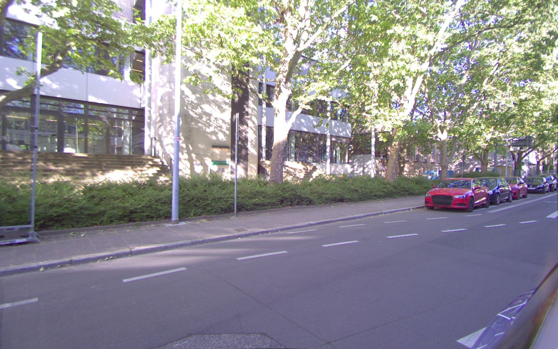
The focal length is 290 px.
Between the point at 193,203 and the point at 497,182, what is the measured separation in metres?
17.2

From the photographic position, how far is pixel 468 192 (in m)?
12.0

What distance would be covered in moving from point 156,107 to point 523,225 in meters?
17.4

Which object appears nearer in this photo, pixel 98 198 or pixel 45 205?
pixel 45 205

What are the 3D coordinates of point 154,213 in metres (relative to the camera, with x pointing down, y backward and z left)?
(1.11, -7.92, 3.31)

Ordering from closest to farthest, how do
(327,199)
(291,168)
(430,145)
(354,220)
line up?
(354,220), (327,199), (291,168), (430,145)

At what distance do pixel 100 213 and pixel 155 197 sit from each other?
4.71 ft

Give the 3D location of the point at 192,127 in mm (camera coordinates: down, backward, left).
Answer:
(-2467, -16886, 4847)

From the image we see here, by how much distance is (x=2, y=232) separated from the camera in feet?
17.9

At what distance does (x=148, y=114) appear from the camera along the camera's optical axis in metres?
16.2

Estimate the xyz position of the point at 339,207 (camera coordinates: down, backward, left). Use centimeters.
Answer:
(144, -1174, -259)

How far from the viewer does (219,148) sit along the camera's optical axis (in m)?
18.0

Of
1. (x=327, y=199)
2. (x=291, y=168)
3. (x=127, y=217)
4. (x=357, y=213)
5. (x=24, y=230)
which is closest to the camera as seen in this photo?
(x=24, y=230)

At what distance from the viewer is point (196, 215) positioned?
862 centimetres

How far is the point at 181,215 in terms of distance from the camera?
8.38 metres

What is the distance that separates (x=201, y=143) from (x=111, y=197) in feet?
32.0

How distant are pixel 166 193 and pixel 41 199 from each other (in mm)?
2930

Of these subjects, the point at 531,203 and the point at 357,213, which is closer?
the point at 357,213

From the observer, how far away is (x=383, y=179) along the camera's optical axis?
16.8m

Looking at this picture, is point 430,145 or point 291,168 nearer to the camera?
point 291,168

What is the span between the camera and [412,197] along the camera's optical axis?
55.6 ft

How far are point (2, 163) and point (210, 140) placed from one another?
937 cm

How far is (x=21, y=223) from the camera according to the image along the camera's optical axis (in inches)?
242
